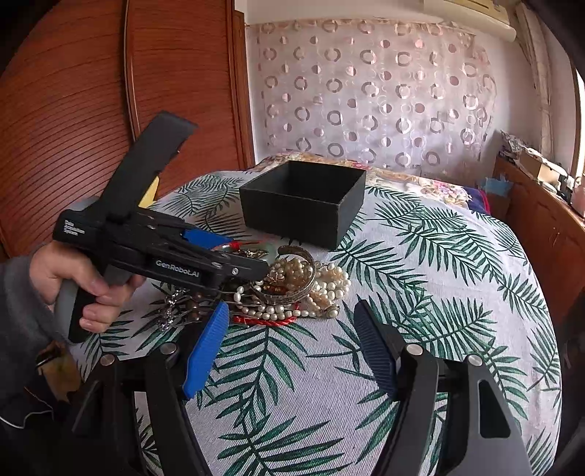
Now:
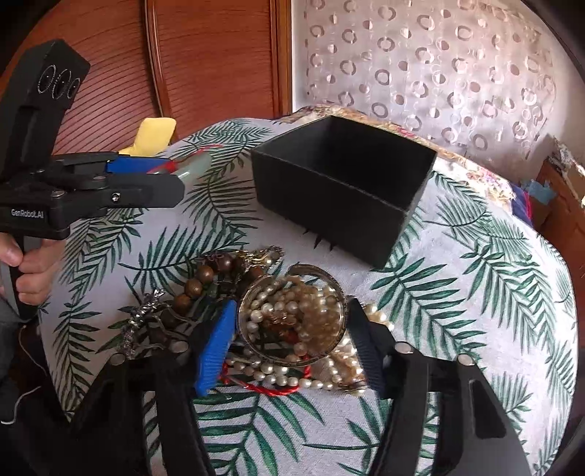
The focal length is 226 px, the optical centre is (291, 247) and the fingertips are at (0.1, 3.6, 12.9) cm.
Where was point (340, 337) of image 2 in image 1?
[313, 280]
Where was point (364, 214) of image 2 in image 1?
[314, 214]
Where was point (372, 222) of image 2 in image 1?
[319, 217]
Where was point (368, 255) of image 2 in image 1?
[323, 240]
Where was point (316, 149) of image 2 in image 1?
[280, 187]
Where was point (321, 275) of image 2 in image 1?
[296, 252]
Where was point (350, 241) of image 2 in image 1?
[311, 236]
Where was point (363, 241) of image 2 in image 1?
[317, 231]
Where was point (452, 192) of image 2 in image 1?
[388, 198]
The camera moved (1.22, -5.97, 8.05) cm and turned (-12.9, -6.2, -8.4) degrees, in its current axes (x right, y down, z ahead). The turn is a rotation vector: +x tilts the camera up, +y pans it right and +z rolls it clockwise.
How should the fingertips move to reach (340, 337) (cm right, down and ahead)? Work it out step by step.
Same point in image 1: (313, 280)
Lens distortion: small
With the camera's turn undone = (313, 280) rotated by (12.9, 6.2, 8.4) degrees = (336, 234)
Disparity in y = 234 - 337 = -103 px
Pixels from centre = 234 - 247 = -13 px
Depth = (focal length * move down - pixels from centre * move ahead) / disparity = (226 * (-5.97) - (-13) * 8.05) / (-103) = (-1349.22 - (-104.65)) / (-103) = -1244.57 / (-103) = 12.1 cm
Right of the camera: about 2.8 cm
Down from the camera: about 5.2 cm
From the fingertips = (right, down, depth) - fingertips = (2.8, 5.2, 12.1) - (0.1, 3.6, 12.9) = (2.7, 1.6, -0.8) cm
Between the fingers? maybe
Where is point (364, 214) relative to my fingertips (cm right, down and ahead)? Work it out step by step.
Same point in image 1: (314, 214)
Lens distortion: small
With the camera's turn undone = (314, 214) rotated by (12.9, 6.2, 8.4) degrees = (350, 164)
Disparity in y = 164 - 214 = -50 px
Pixels from centre = 164 - 247 = -83 px
Depth = (focal length * move down - pixels from centre * move ahead) / disparity = (226 * (-5.97) - (-83) * 8.05) / (-50) = (-1349.22 - (-668.15)) / (-50) = -681.07 / (-50) = 13.6 cm
Right of the camera: about 4.6 cm
Down from the camera: about -2.1 cm
From the fingertips = (right, down, depth) - fingertips = (4.6, -2.1, 13.6) - (0.1, 3.6, 12.9) = (4.5, -5.7, 0.7) cm
Between the fingers? no
